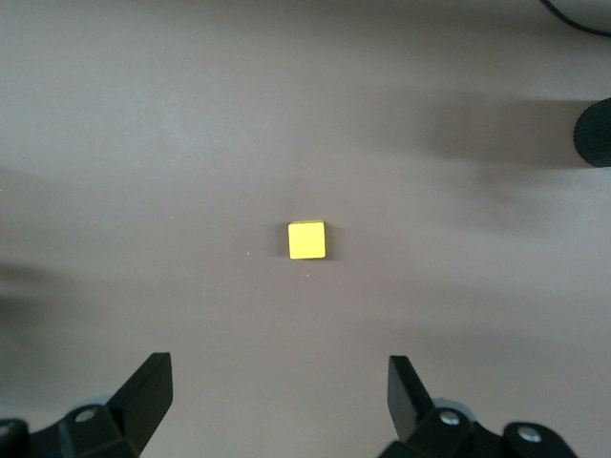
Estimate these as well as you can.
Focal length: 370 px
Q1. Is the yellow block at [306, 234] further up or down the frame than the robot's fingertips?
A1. The yellow block at [306, 234] is further up in the frame.

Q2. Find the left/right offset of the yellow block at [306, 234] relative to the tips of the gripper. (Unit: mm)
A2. About 13 millimeters to the right, I think.

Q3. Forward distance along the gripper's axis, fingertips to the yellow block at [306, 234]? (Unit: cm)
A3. 35.5 centimeters in the pointing direction.

